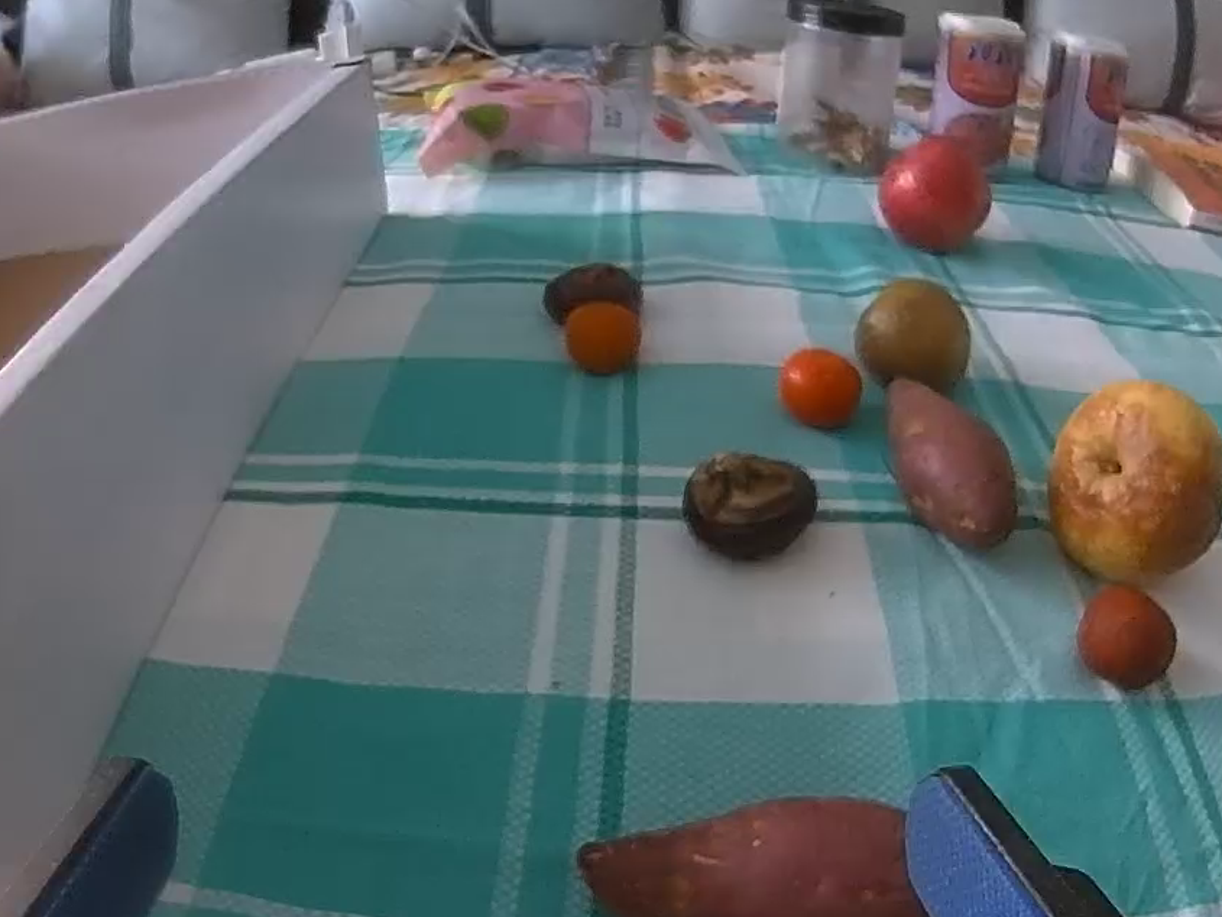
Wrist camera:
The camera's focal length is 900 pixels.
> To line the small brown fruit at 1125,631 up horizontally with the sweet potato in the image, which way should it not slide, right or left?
right
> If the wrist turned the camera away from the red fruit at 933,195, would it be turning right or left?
left
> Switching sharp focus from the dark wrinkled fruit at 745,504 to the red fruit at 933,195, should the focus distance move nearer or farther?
farther
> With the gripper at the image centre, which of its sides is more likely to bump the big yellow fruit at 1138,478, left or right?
right
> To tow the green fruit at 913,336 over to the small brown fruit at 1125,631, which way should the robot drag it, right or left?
right
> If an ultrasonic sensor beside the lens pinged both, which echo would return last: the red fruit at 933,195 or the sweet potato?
the red fruit
